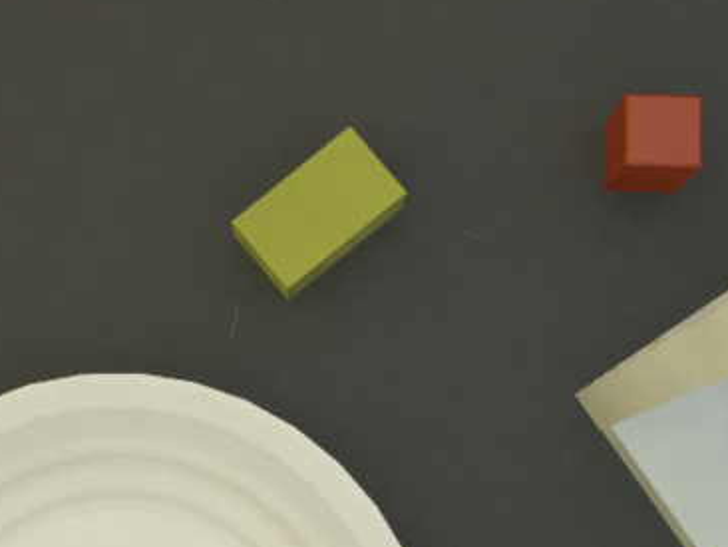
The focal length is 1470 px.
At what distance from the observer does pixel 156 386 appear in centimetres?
51.0

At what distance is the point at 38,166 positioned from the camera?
547mm

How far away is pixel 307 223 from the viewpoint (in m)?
0.522

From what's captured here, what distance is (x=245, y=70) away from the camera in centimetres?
55.7

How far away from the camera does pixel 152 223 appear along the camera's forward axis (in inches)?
21.44
